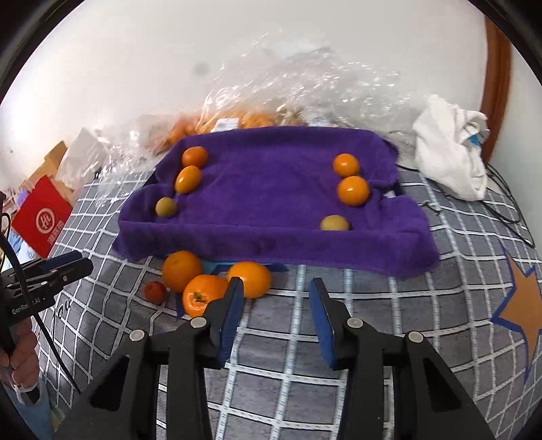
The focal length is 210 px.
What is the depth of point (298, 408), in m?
0.108
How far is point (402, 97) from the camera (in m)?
0.282
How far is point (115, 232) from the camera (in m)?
0.243
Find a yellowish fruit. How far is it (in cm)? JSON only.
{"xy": [332, 222], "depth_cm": 18.8}
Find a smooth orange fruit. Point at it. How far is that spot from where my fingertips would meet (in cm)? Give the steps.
Where the fingertips would meet: pixel (277, 287), depth ≈ 12.9 cm
Smooth orange fruit: pixel (352, 190), depth ≈ 20.7 cm
Ahead = object depth - fingertip depth = 20.7 - 12.9 = 7.8 cm
Right of the fingertips ≈ 8.0 cm
Down from the fingertips ≈ -7.9 cm
Straight-line distance = √(ahead² + right² + down²) = √(7.8² + 8.0² + (-7.9)²) = 13.7 cm
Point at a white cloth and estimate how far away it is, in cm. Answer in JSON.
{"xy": [446, 156], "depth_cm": 19.7}
